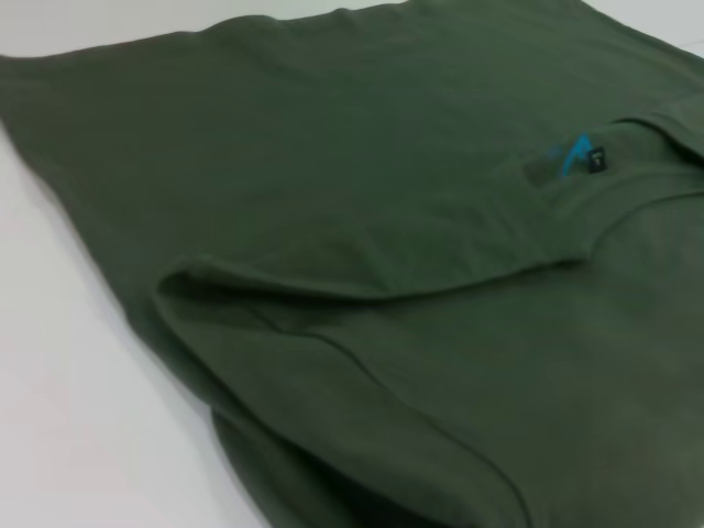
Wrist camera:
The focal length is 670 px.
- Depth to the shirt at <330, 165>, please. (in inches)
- 14.5 in
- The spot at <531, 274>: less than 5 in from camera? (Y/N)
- N
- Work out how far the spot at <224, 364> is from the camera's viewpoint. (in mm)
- 251 mm
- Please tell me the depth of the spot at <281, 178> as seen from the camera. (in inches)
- 13.9 in
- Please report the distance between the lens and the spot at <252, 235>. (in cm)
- 31.4 cm
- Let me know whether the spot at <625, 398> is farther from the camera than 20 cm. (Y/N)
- Y
